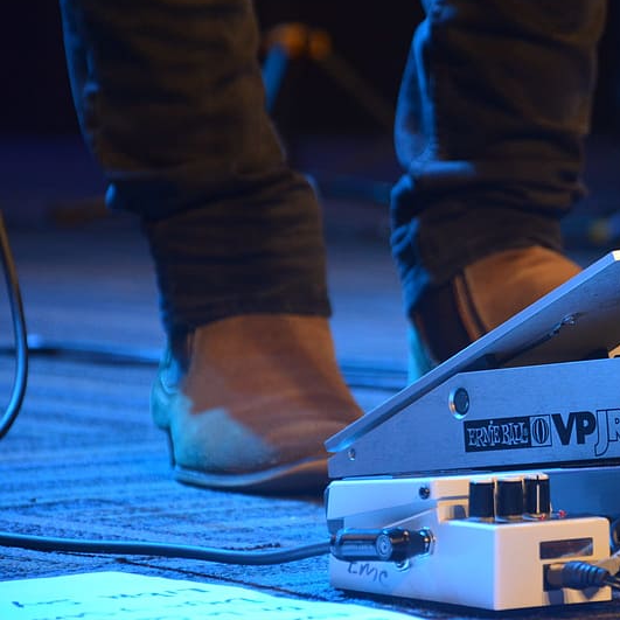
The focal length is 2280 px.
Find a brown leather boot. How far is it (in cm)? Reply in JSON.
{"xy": [252, 403], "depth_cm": 199.9}
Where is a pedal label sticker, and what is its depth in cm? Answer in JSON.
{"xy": [550, 431], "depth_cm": 150.0}
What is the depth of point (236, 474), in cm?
196.1
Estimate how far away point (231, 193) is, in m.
2.086
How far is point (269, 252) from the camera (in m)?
2.099
